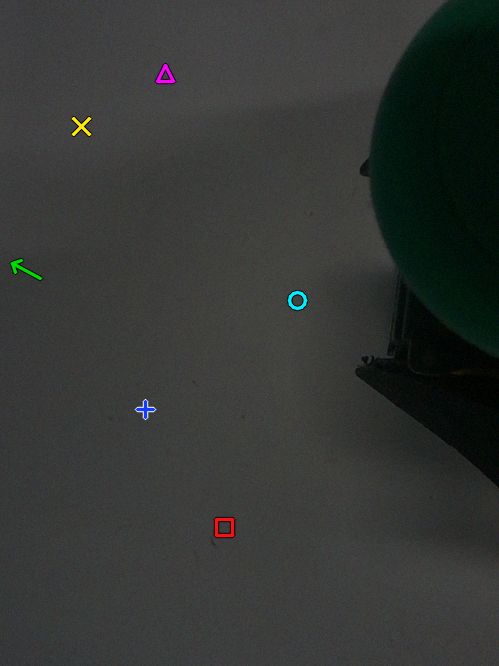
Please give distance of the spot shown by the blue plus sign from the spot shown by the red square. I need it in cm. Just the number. 4
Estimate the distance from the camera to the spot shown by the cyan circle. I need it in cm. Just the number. 12
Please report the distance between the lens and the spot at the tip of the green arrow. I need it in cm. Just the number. 15
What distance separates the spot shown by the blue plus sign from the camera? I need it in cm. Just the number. 13
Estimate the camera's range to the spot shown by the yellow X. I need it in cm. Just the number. 14
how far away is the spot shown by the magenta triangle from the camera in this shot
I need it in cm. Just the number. 14
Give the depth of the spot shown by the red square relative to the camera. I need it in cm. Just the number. 12
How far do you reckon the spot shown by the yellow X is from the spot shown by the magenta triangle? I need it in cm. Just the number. 3
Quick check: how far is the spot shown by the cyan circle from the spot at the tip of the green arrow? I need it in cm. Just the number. 9
